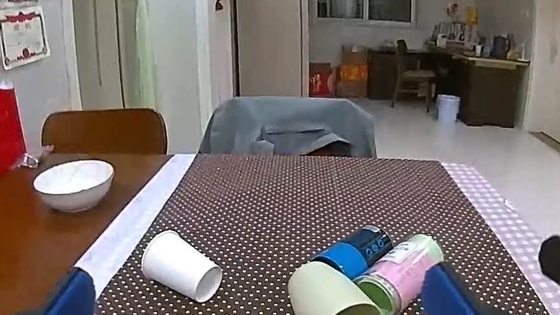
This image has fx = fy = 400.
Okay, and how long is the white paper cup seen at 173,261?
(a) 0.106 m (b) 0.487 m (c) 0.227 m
(a)
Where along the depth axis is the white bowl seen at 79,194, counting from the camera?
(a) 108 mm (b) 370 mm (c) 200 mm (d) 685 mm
(d)
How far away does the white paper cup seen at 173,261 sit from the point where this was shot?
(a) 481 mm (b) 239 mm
(a)
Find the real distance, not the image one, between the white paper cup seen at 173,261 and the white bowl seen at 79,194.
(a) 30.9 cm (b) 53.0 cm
(a)
